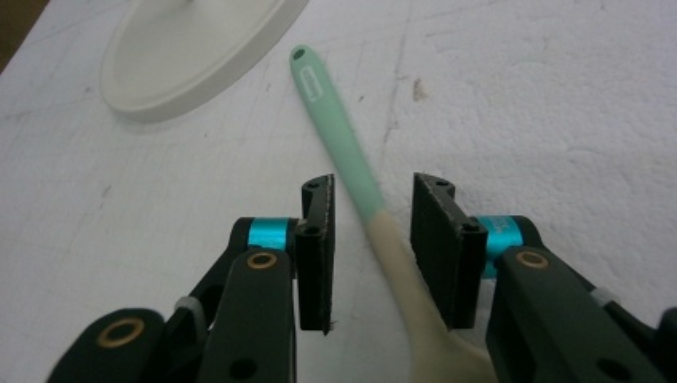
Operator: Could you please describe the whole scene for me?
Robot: A black gripper with two open jaws and shiny blue fittings is positioned over a kitchen utensil with a mint green handle and a beige lower part. The utensil lies on a white, slightly marked surface. Part of a white, rounded object is visible at the upper left, and there is a small brown area in the corner.
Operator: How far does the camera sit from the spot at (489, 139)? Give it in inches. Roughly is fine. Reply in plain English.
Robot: Depth: 5 inches.
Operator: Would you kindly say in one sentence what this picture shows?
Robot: The picture shows an open black gripper reaching over a mint green and beige utensil on a white surface, with part of a white rounded object nearby.
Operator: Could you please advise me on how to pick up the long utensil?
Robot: Close the jaws gently around its narrow shaft and lift it slowly.
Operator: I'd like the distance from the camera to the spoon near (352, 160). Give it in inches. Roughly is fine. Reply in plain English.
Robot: About 5 inches from the camera.
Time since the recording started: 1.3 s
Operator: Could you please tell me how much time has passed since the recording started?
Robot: 1.3 seconds
